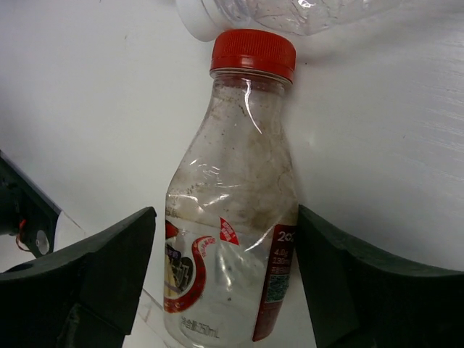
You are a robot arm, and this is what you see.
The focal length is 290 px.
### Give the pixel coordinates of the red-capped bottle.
(232,217)

